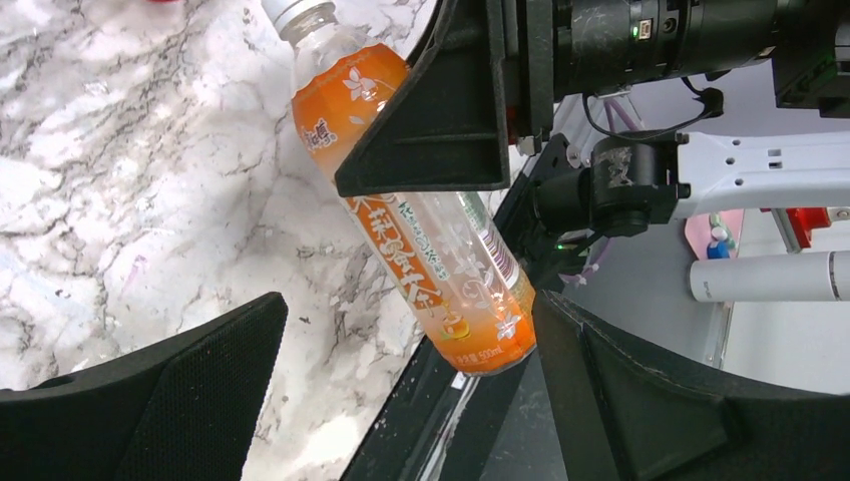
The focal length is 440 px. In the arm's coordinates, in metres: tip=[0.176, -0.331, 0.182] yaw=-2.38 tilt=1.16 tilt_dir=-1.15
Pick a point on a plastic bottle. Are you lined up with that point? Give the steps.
Plastic bottle: at (455, 273)
Where the gripper would land, going straight down: (251, 309)
Gap right in the picture ~ 0.059 m
Gap up in the picture ~ 0.017 m
Picture right, in the arm's axes = (cos(yaw), sin(yaw)) = (cos(-2.38), sin(-2.38)) = (-0.724, -0.690)
Picture up, in the arm's axes = (-sin(yaw), cos(yaw)) = (0.690, -0.724)
Move = gap right * picture right + gap up * picture up = 0.059 * (-0.724, -0.690) + 0.017 * (0.690, -0.724) = (-0.031, -0.053) m
Goal = tip + move = (0.176, -0.331) + (-0.031, -0.053) = (0.145, -0.384) m
Distance to move = sqrt((-0.031)**2 + (-0.053)**2) = 0.061 m
Lined up (within 0.02 m)? 0.061 >= 0.02, so no
